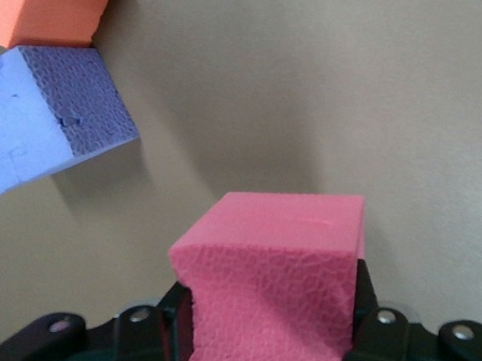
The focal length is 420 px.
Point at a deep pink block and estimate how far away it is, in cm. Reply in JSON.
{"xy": [266, 262], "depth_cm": 12.4}
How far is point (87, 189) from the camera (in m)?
0.27
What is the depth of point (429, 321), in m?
0.26
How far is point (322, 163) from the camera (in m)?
0.25
